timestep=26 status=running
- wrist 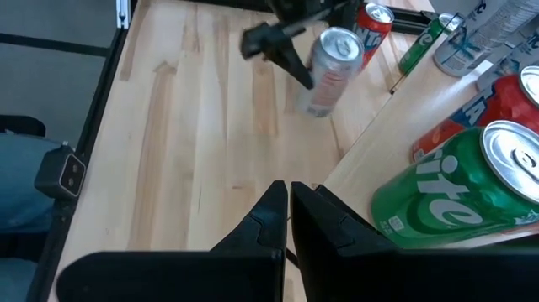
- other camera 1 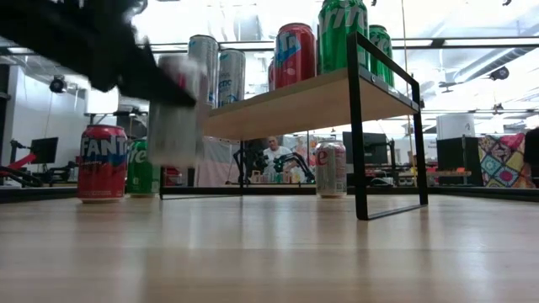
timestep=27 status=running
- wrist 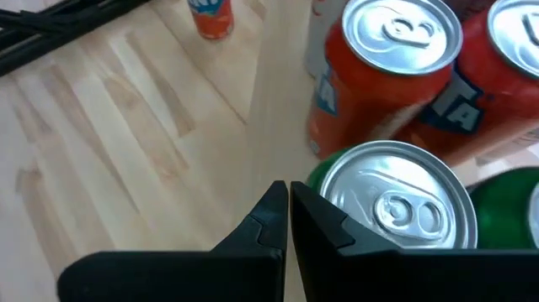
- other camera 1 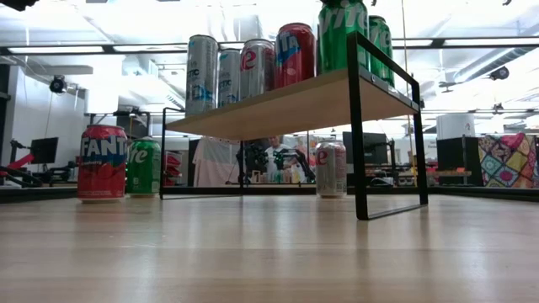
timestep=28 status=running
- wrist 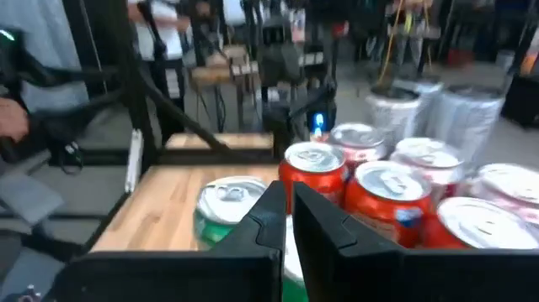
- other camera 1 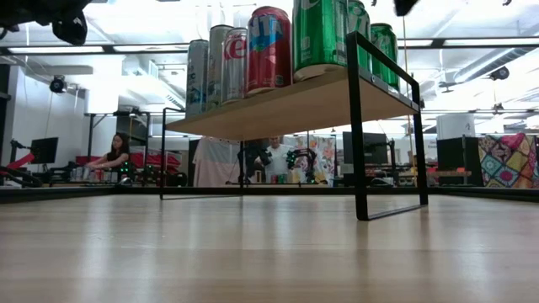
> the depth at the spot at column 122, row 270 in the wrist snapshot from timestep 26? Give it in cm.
The camera is separated from the spot at column 122, row 270 in the wrist snapshot from timestep 26 by 3.6 cm.
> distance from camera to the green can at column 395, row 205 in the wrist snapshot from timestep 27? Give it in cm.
By my estimate, the green can at column 395, row 205 in the wrist snapshot from timestep 27 is 9.5 cm from the camera.
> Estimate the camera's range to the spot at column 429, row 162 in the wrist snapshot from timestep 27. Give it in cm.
The depth of the spot at column 429, row 162 in the wrist snapshot from timestep 27 is 10.3 cm.
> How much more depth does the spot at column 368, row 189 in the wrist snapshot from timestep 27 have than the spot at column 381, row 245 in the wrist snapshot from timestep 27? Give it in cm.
With the spot at column 381, row 245 in the wrist snapshot from timestep 27 set to zero depth, the spot at column 368, row 189 in the wrist snapshot from timestep 27 sits at 3.8 cm.
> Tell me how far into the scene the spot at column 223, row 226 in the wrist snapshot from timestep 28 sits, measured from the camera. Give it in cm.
The estimated depth of the spot at column 223, row 226 in the wrist snapshot from timestep 28 from the camera is 16.3 cm.
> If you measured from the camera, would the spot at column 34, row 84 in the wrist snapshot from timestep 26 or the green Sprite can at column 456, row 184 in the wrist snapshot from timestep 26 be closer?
Of the spot at column 34, row 84 in the wrist snapshot from timestep 26 and the green Sprite can at column 456, row 184 in the wrist snapshot from timestep 26, the one in front from the camera's view is the green Sprite can at column 456, row 184 in the wrist snapshot from timestep 26.
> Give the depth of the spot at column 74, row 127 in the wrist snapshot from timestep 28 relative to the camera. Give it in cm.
The distance between the camera and the spot at column 74, row 127 in the wrist snapshot from timestep 28 comes out to 74.9 cm.
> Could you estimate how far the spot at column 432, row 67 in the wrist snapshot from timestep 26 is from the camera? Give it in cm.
From the lens, the spot at column 432, row 67 in the wrist snapshot from timestep 26 is about 39.1 cm away.
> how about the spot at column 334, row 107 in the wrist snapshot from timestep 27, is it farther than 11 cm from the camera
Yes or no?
Yes
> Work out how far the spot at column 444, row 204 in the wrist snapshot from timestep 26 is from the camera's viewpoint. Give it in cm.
In camera coordinates, the spot at column 444, row 204 in the wrist snapshot from timestep 26 has a depth of 17.8 cm.
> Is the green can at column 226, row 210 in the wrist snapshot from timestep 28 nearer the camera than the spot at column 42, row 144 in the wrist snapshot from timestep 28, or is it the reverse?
Between the spot at column 42, row 144 in the wrist snapshot from timestep 28 and the green can at column 226, row 210 in the wrist snapshot from timestep 28, the nearer to the camera turns out to be the green can at column 226, row 210 in the wrist snapshot from timestep 28.
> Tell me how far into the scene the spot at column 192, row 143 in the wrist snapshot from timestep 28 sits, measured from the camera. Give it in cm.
Relative to the camera, the spot at column 192, row 143 in the wrist snapshot from timestep 28 sits at a depth of 74.7 cm.
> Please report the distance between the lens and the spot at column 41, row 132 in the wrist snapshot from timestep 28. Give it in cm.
The spot at column 41, row 132 in the wrist snapshot from timestep 28 is at a depth of 70.7 cm.
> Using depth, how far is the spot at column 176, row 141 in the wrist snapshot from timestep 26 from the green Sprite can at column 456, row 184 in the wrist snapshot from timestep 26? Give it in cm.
The distance of the spot at column 176, row 141 in the wrist snapshot from timestep 26 from the green Sprite can at column 456, row 184 in the wrist snapshot from timestep 26 is about 35.5 cm.
